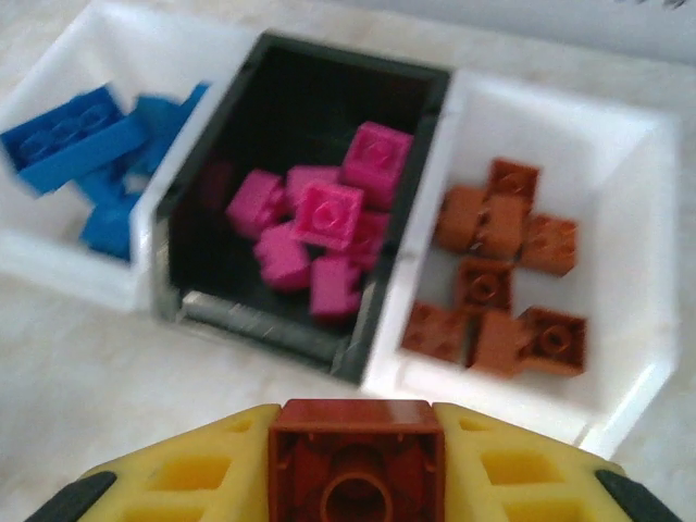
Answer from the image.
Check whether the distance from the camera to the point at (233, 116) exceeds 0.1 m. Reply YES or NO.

YES

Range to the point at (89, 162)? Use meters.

0.227 m

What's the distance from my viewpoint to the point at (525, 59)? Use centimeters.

35.6 cm

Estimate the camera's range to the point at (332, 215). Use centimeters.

24.3 cm

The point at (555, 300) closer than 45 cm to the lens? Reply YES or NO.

YES

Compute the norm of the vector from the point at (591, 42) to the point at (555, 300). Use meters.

0.249 m

